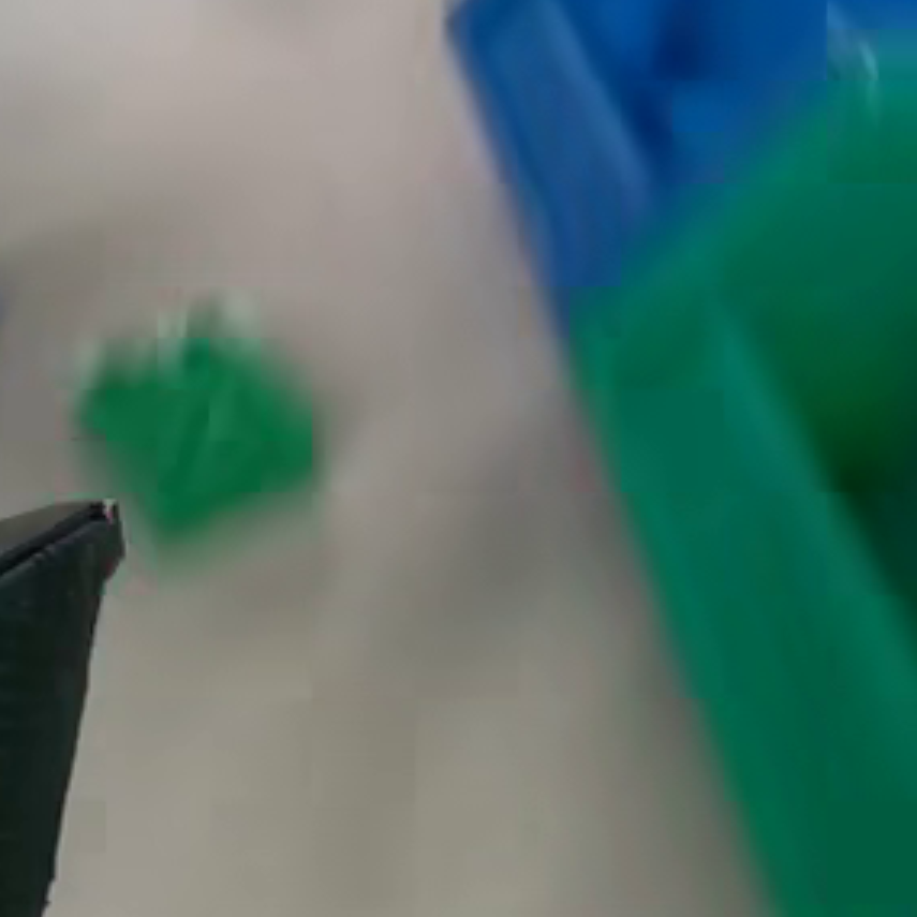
To grasp the green block @ (201, 423), the gripper must open about 4 cm.
The distance between the lens and the green block @ (201, 423) is 22 cm.
